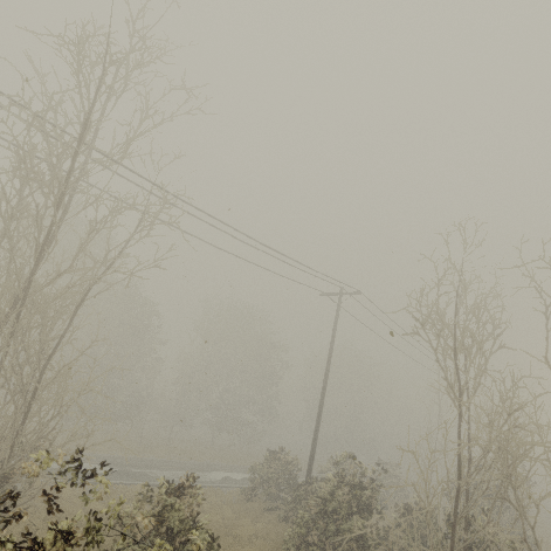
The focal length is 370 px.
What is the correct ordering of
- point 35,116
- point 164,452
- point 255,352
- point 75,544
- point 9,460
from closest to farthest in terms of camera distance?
point 75,544 → point 35,116 → point 9,460 → point 164,452 → point 255,352

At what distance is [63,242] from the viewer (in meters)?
33.4

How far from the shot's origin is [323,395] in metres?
20.2

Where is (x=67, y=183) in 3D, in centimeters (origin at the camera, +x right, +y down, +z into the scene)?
(-521, -232, 975)

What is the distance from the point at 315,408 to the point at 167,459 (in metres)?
27.1

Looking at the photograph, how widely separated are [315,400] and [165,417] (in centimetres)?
2180

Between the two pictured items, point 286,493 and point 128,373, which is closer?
point 286,493

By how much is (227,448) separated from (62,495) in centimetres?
3279

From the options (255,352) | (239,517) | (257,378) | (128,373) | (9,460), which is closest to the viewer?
(9,460)

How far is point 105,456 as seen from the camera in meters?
25.7

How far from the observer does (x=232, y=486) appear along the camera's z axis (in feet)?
81.9

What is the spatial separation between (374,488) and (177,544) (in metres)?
9.58

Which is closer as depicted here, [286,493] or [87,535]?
[87,535]

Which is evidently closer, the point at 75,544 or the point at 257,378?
the point at 75,544

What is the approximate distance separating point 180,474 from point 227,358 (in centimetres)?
2267

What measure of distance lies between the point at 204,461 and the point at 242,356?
14097 millimetres

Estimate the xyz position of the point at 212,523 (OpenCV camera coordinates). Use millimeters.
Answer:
(-2529, 10308, 16367)
